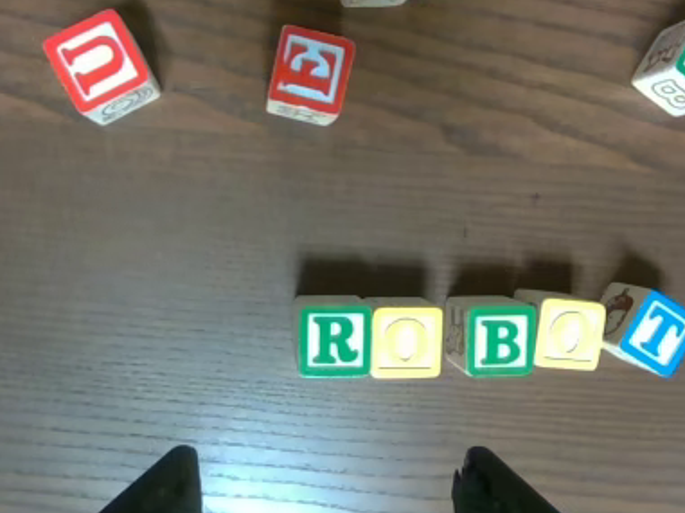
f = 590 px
1. Once the picture is rotated 180 degrees, which would have the smaller top-origin y pixel value, the green-framed cube at <333, 317> or the red-lettered cube at <94, 51>?
the green-framed cube
2. Would the left-right distance between the green-framed cube at <333, 317> and the red-lettered cube at <94, 51> start shrinking if the green-framed cube at <333, 317> rolled toward the left of the picture?
yes
3. Which image direction, right or left, takes a centred tool away from the red-lettered cube at <94, 51>?
right
